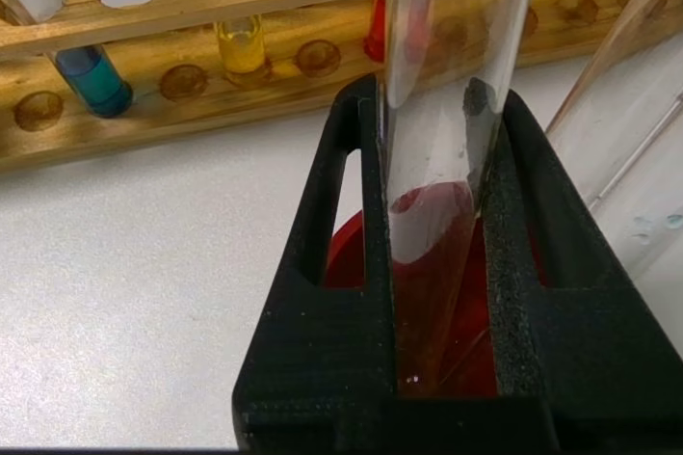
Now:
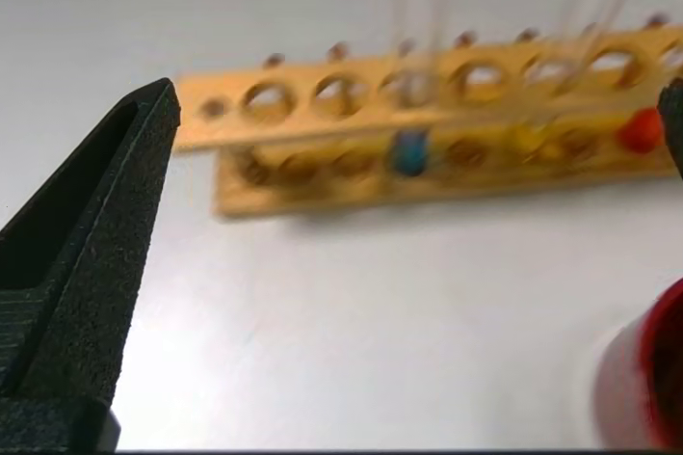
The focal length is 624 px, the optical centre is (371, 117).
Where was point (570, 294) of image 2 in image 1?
hidden
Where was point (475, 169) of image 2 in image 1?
[194, 98]
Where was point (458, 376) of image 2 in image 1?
[173, 352]
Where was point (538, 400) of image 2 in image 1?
hidden
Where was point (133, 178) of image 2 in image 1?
on the gripper
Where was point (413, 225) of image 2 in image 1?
[123, 175]
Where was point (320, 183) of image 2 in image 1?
out of view
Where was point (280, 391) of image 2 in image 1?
out of view
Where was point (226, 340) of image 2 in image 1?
out of view
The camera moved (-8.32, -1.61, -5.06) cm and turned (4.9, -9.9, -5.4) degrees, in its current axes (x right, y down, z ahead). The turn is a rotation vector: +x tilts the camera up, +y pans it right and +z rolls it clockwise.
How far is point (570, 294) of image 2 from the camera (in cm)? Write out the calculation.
Match in image 1: hidden, so can't triangulate
Depth by eye ≈ 30.1 cm
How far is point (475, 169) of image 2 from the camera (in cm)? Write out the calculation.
Match in image 1: (194, 98)
Lens distortion: small
With the camera's turn undone = (194, 98) rotated by (-4.9, 9.9, 5.4) degrees = (306, 140)
Disparity in x = 306 − 475 = -169 px
Pixels from centre = 306 − 371 = -65 px
Depth = (focal length × move right − pixels from centre × move ahead) / disparity = (624 × (-8.32) − (-65) × (-5.06)) / (-169) = (-5191.68 − 328.9) / (-169) = -5520.58 / (-169) = 32.7 cm
